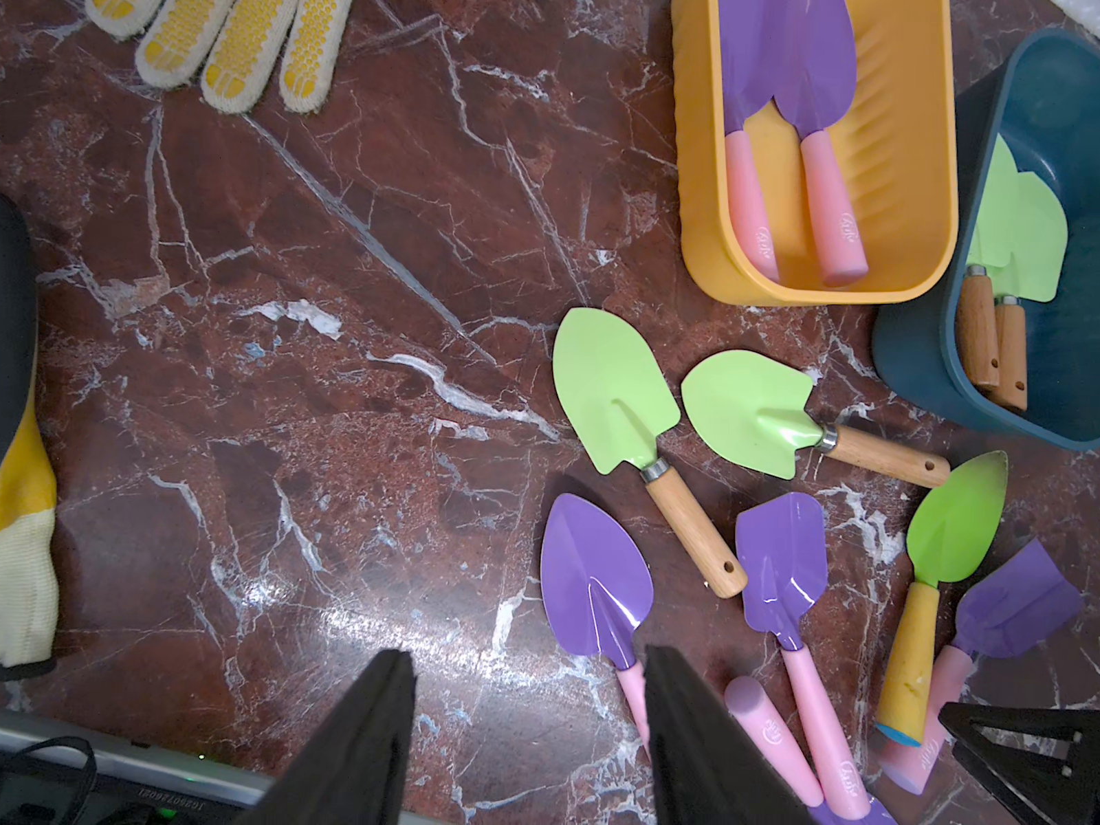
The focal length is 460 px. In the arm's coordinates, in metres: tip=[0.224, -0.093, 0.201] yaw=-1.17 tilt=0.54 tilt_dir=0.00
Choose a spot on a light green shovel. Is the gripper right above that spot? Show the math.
Light green shovel: pixel (614, 393)
Spot straight below the gripper: (455, 508)
Error right in the picture ≈ 0.102 m
Error up in the picture ≈ 0.066 m
Picture right, in the arm's axes = (cos(yaw), sin(yaw)) = (cos(-1.17), sin(-1.17)) = (0.390, -0.921)
Picture up, in the arm's axes = (-sin(yaw), cos(yaw)) = (0.921, 0.390)
Move = error right * picture right + error up * picture up = 0.102 * (0.390, -0.921) + 0.066 * (0.921, 0.390) = (0.101, -0.068) m
Target = tip + move = (0.224, -0.093) + (0.101, -0.068) = (0.325, -0.161) m
Distance to move = sqrt(0.101^2 + (-0.068)^2) = 0.122 m
Lined up (within 0.02 m)? 0.122 >= 0.02, so no
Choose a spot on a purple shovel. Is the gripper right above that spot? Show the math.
Purple shovel: pixel (595, 577)
Spot straight below the gripper: (455, 508)
Error right in the picture ≈ 0.087 m
Error up in the picture ≈ -0.043 m
Picture right, in the arm's axes = (cos(yaw), sin(yaw)) = (cos(-1.17), sin(-1.17)) = (0.390, -0.921)
Picture up, in the arm's axes = (-sin(yaw), cos(yaw)) = (0.921, 0.390)
Move = error right * picture right + error up * picture up = 0.087 * (0.390, -0.921) + (-0.043) * (0.921, 0.390) = (-0.006, -0.097) m
Target = tip + move = (0.224, -0.093) + (-0.006, -0.097) = (0.218, -0.190) m
Distance to move = sqrt((-0.006)^2 + (-0.097)^2) = 0.097 m
Lined up (within 0.02 m)? 0.097 >= 0.02, so no
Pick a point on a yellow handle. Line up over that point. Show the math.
Yellow handle: pixel (903, 706)
Spot straight below the gripper: (455, 508)
Error right in the picture ≈ 0.293 m
Error up in the picture ≈ -0.132 m
Picture right, in the arm's axes = (cos(yaw), sin(yaw)) = (cos(-1.17), sin(-1.17)) = (0.390, -0.921)
Picture up, in the arm's axes = (-sin(yaw), cos(yaw)) = (0.921, 0.390)
Move = error right * picture right + error up * picture up = 0.293 * (0.390, -0.921) + (-0.132) * (0.921, 0.390) = (-0.007, -0.321) m
Target = tip + move = (0.224, -0.093) + (-0.007, -0.321) = (0.217, -0.414) m
Distance to move = sqrt((-0.007)^2 + (-0.321)^2) = 0.321 m
Already lined up (within 0.02 m)? 0.321 >= 0.02, so no
